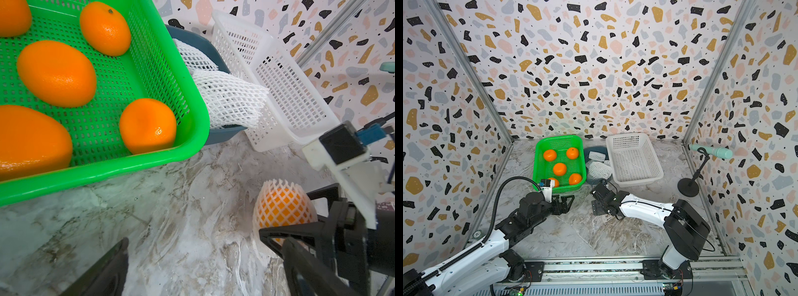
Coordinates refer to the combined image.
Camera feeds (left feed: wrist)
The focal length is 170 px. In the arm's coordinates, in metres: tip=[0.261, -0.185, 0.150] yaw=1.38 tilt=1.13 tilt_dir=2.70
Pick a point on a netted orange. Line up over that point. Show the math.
Netted orange: at (282, 203)
Where the gripper would land: (151, 261)
Gap right in the picture ≈ 0.134 m
Gap up in the picture ≈ 0.057 m
Picture right, in the arm's axes = (cos(yaw), sin(yaw)) = (cos(1.38), sin(1.38)) = (0.190, 0.982)
Picture up, in the arm's axes = (-sin(yaw), cos(yaw)) = (-0.982, 0.190)
Move = gap right × picture right + gap up × picture up = 0.134 × (0.190, 0.982) + 0.057 × (-0.982, 0.190) = (-0.031, 0.142) m
New position = tip + move = (0.261, -0.185) + (-0.031, 0.142) = (0.230, -0.043) m
Distance to move = √((-0.031)² + 0.142²) = 0.145 m
Already lined up (within 0.02 m)? 0.145 ≥ 0.02, so no
